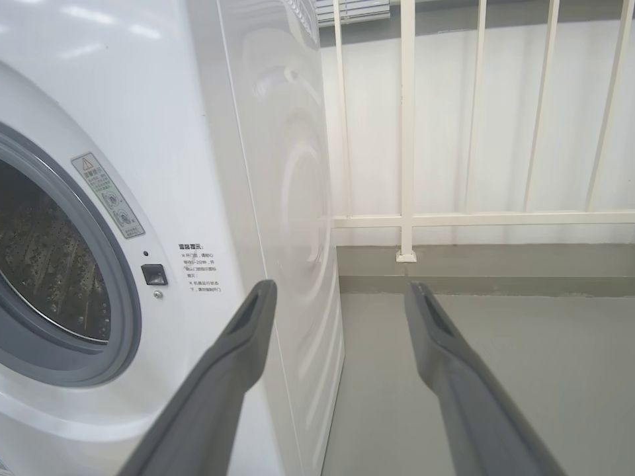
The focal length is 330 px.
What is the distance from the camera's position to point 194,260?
281 mm

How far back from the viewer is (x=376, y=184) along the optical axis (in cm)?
123.4

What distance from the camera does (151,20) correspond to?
0.224 meters

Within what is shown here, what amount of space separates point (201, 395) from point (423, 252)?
4.213 ft

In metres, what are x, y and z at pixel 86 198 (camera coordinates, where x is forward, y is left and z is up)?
(0.307, 0.212, 0.036)

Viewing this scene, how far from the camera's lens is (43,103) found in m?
0.274

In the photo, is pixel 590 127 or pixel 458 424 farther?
pixel 590 127

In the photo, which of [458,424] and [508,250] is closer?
[458,424]

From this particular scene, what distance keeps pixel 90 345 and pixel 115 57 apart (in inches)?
16.64

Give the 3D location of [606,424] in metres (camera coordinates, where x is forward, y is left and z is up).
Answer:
(0.566, -0.566, -0.364)

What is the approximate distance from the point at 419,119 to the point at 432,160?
0.146 m

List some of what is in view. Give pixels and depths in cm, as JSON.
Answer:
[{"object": "white railing", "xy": [503, 217], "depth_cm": 111.8}]

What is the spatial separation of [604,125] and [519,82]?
0.927ft

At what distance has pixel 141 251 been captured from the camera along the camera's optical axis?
12.30 inches

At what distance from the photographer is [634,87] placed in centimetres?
97.3

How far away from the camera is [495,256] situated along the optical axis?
1.173 meters

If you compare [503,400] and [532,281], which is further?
[532,281]

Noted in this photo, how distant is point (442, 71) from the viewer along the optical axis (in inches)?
42.23
